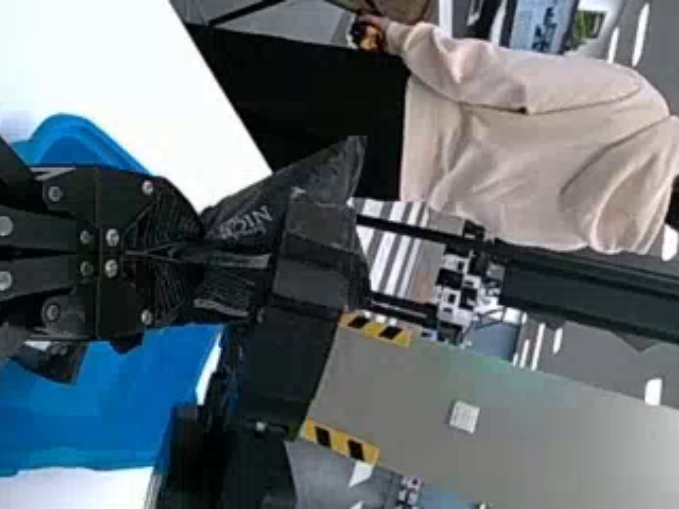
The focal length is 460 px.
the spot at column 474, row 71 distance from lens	91.4 cm.
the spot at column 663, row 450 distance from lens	206.4 cm.
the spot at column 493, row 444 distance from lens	220.9 cm.
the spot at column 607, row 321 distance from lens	181.2 cm.
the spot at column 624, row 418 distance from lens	216.3 cm.
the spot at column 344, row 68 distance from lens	105.9 cm.
